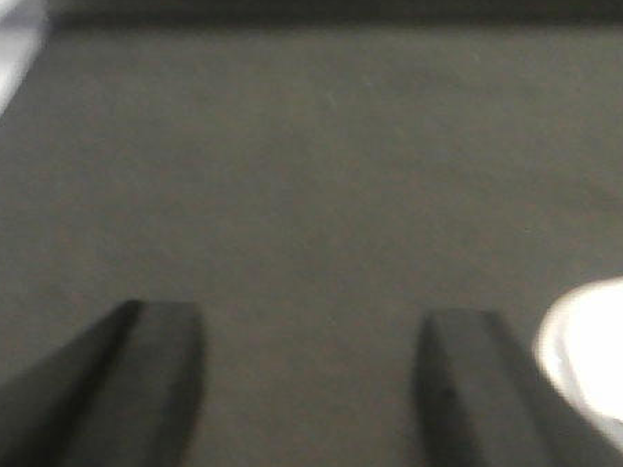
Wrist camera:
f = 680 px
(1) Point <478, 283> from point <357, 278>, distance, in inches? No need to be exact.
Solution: 4 in
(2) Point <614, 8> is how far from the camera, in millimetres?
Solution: 976 mm
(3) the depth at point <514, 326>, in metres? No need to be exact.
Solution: 0.51 m
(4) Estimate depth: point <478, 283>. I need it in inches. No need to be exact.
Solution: 22 in
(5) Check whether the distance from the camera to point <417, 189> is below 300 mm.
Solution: no
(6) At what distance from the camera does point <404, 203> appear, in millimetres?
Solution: 631 mm
